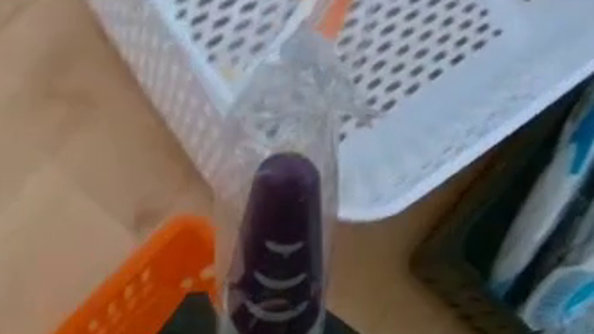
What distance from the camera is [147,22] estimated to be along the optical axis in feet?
0.522

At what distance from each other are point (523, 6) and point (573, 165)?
80mm

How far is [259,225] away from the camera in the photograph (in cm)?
6.5

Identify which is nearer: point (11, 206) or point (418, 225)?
point (11, 206)

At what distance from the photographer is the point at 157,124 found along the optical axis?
22.2cm

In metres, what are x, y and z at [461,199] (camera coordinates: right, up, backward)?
(0.064, -0.013, -0.244)

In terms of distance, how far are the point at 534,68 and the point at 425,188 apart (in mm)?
112

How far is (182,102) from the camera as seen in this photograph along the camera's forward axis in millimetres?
175

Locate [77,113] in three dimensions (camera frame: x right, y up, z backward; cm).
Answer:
(-8.3, 2.1, -21.1)

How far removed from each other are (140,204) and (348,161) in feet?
0.283

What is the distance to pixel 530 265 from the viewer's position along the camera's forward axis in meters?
0.242

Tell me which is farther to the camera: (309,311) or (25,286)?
(25,286)

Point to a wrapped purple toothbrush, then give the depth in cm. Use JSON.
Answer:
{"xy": [273, 270], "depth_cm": 6.7}

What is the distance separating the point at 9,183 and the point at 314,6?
0.460 ft

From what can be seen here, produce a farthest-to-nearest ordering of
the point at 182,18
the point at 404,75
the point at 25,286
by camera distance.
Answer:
the point at 404,75
the point at 182,18
the point at 25,286

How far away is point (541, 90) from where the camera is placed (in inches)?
7.64

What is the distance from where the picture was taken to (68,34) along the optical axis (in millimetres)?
217

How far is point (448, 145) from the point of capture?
0.199m
